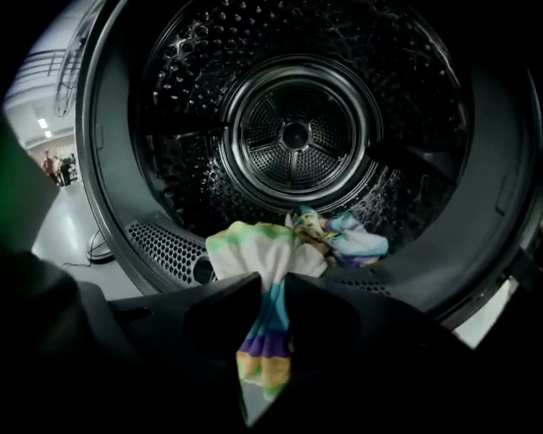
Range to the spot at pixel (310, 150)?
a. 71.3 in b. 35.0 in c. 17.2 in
c. 17.2 in

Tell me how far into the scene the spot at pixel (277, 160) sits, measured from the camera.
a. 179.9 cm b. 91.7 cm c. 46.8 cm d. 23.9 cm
c. 46.8 cm

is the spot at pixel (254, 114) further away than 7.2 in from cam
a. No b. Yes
b. Yes

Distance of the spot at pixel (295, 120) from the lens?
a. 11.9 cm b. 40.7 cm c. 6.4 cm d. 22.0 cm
b. 40.7 cm

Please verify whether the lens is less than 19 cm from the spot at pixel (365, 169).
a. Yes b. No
b. No

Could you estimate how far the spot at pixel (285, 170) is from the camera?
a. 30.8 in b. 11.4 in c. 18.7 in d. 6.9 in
c. 18.7 in

